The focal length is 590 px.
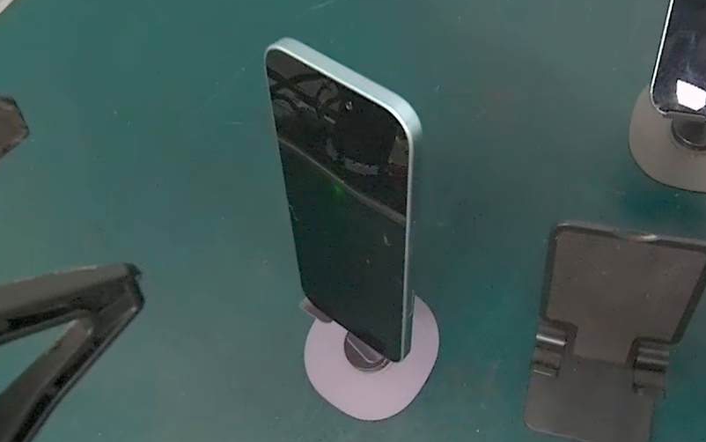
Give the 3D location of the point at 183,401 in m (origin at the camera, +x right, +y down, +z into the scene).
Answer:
(-0.109, 0.113, 0.392)

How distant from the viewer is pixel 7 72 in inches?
21.85

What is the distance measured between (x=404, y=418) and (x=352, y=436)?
0.110 feet

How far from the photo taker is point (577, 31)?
1.401ft

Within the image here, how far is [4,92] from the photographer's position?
54.6 cm

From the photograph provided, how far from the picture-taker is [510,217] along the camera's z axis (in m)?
0.38

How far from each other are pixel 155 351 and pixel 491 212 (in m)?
0.24

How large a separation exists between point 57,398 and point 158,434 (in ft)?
0.83

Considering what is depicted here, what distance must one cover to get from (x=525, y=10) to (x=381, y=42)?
0.354 feet

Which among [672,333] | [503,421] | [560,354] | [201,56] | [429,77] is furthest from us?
[201,56]

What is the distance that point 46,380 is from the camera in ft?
0.51

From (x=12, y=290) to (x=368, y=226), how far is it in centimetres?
13.6

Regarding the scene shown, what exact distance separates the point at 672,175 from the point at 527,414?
171 mm

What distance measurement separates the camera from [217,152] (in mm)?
465

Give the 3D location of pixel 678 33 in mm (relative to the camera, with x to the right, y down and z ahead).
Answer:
(171, -90, 308)

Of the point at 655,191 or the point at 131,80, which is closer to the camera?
the point at 655,191

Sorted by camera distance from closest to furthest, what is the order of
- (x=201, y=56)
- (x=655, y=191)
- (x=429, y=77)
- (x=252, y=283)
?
(x=655, y=191) < (x=252, y=283) < (x=429, y=77) < (x=201, y=56)

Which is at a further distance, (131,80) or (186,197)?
(131,80)

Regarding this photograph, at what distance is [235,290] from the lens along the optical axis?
0.41m

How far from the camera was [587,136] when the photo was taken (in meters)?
0.39

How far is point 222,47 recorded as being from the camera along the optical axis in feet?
1.66

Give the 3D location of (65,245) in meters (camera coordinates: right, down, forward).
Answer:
(-0.209, 0.021, 0.467)

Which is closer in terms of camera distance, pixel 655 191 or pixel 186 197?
pixel 655 191
